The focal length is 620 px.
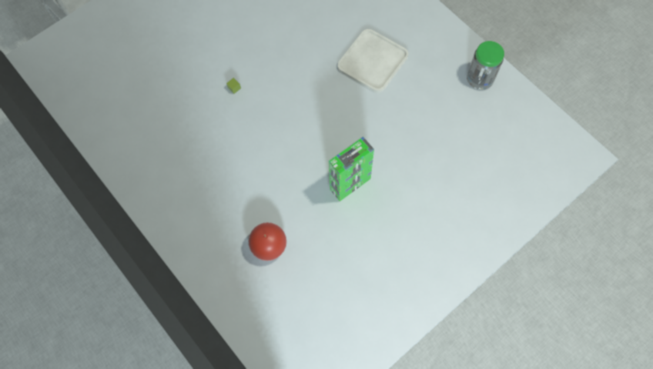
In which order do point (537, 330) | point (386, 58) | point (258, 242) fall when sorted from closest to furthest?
1. point (258, 242)
2. point (386, 58)
3. point (537, 330)

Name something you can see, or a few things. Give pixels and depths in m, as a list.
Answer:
- cube (233, 85): 1.468 m
- tray (373, 61): 1.507 m
- box (350, 168): 1.248 m
- jar (485, 64): 1.378 m

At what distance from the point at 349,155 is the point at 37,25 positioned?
1.79m

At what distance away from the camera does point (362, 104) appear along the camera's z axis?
4.818 feet

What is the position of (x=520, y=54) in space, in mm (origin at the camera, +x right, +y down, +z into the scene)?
(737, -495, 2362)

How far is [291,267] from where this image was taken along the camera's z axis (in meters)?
1.33

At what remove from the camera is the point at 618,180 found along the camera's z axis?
85.38 inches

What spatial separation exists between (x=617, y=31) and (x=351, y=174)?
1.64 metres

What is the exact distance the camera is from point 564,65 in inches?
92.12

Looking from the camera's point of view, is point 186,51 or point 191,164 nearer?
point 191,164

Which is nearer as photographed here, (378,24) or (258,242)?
(258,242)

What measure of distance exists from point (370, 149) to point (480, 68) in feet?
1.15

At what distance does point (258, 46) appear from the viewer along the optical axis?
5.031 feet

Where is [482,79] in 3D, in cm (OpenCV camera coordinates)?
(35.7, -24.1, 142.8)

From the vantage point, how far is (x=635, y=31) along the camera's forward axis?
7.831ft

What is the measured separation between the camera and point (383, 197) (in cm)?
138.3

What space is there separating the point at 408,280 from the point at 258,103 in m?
0.54

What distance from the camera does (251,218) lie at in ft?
4.50
